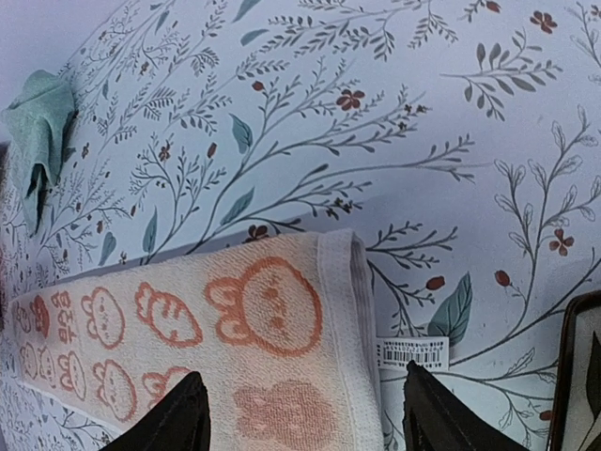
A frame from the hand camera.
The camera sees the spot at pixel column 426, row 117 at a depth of 14.3 cm.
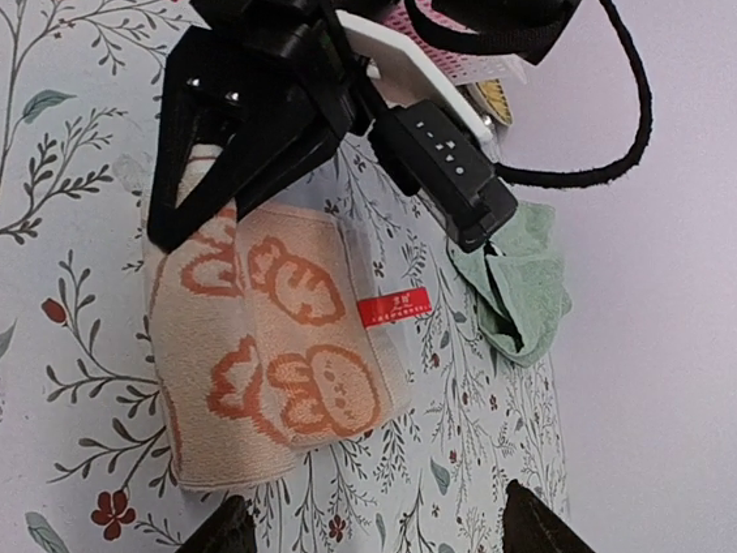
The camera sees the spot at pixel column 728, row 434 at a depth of 42.0 cm.
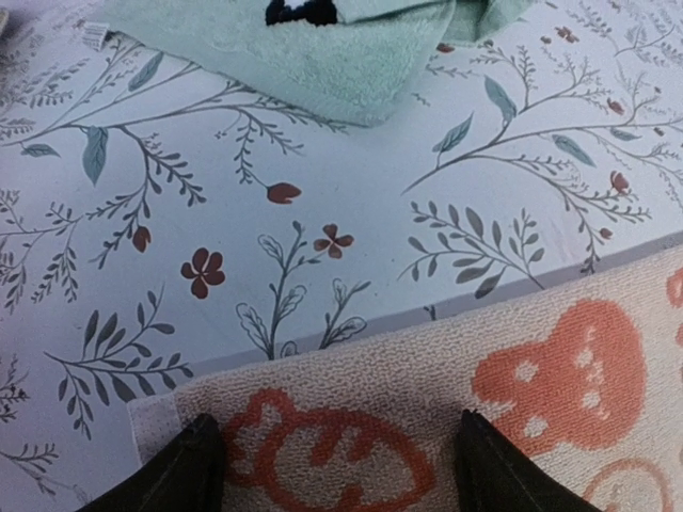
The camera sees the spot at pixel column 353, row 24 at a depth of 13.7 cm.
